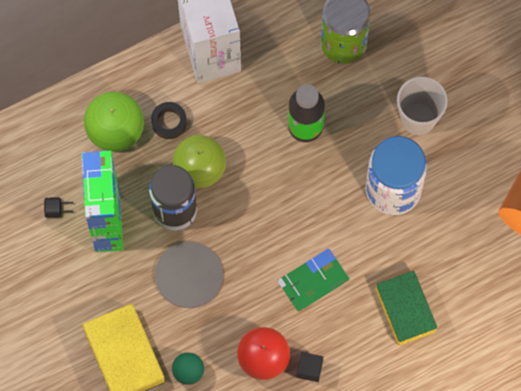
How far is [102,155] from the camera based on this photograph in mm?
2887

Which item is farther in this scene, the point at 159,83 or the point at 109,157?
the point at 159,83

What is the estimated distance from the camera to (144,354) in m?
2.959

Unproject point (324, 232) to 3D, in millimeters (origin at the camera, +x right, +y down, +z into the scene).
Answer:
(89, 51, 3040)

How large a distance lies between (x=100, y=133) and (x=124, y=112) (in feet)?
0.146

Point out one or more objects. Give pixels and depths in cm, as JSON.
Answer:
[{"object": "sponge", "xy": [123, 351], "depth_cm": 296.1}]

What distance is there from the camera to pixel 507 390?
9.759ft

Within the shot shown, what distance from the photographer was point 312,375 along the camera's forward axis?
9.678 ft

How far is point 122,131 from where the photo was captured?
3.011 m

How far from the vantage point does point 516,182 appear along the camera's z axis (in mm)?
2726

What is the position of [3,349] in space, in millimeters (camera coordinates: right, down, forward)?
(-352, 211, 2993)

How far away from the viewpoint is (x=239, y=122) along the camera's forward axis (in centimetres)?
308.7

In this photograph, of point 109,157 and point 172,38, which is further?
point 172,38

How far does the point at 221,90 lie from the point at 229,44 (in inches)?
4.87

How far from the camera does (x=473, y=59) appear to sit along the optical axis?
3.114 meters

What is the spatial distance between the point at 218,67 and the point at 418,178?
0.341 meters

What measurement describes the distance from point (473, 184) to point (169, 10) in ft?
2.795

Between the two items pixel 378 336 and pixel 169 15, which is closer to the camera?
pixel 378 336
